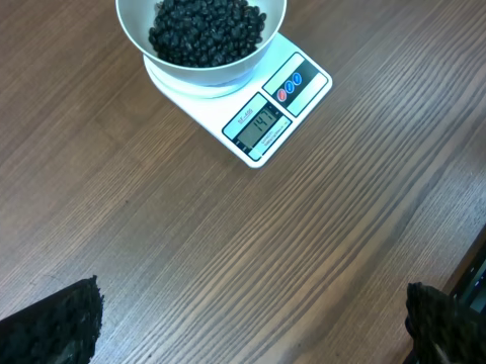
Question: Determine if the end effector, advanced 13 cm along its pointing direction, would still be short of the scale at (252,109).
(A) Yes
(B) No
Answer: A

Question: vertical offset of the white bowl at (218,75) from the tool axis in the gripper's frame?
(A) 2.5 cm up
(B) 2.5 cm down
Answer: A

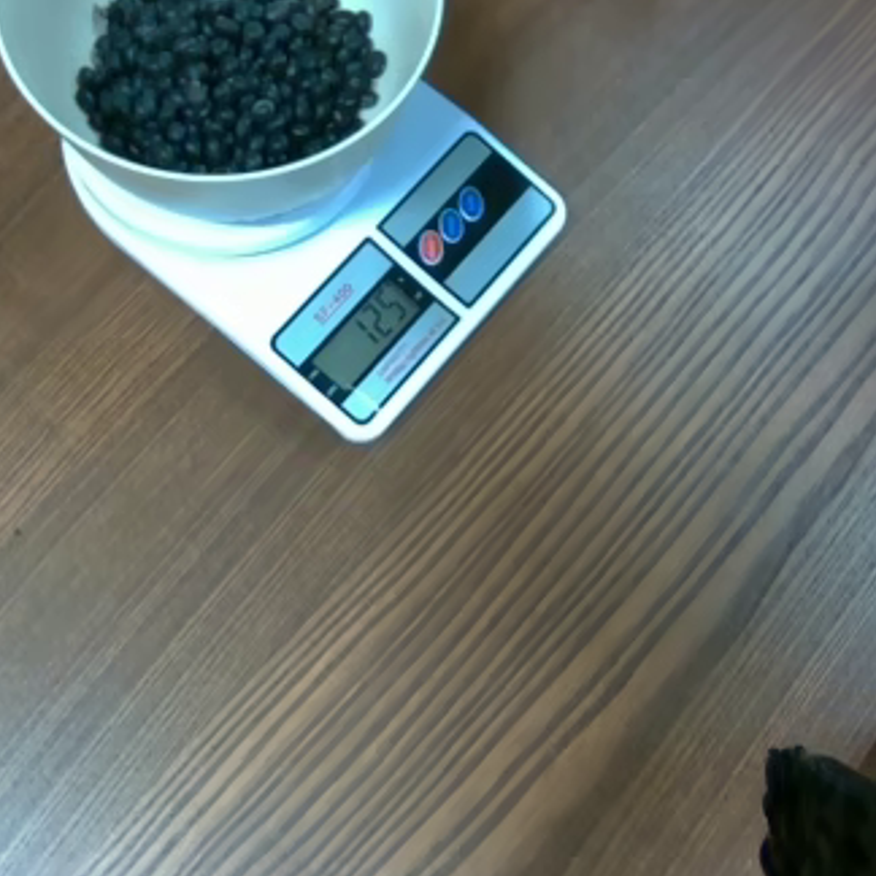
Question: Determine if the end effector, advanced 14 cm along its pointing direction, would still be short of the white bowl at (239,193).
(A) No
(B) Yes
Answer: B

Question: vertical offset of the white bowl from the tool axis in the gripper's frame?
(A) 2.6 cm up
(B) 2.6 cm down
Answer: A

